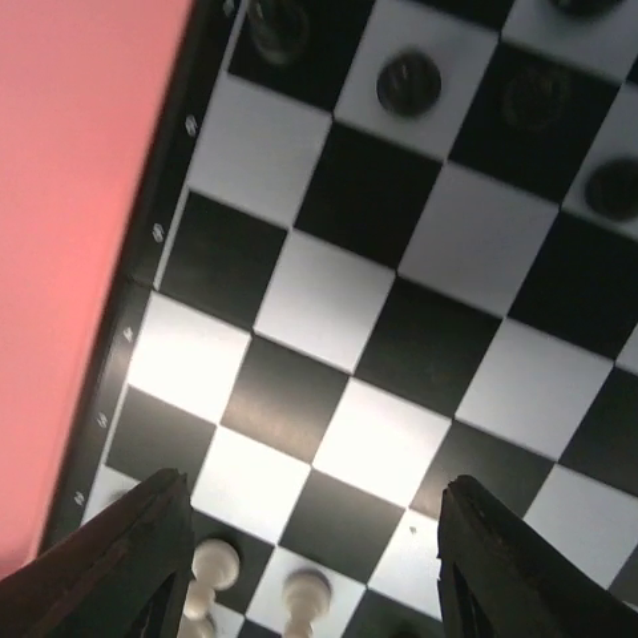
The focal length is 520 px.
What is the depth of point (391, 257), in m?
0.142
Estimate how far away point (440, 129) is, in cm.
13.3
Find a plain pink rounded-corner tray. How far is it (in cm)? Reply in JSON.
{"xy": [25, 103], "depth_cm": 16.1}
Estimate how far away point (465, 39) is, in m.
0.127
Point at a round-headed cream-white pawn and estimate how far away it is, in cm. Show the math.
Pixel: (306, 590)
Opposite edges: (285, 604), (328, 604)
Apparent span = 328 − 285 = 43 px
True span ≈ 1.4 cm
Distance = focal length × true span / apparent span = 520 × 1.4 / 43 = 16.9 cm
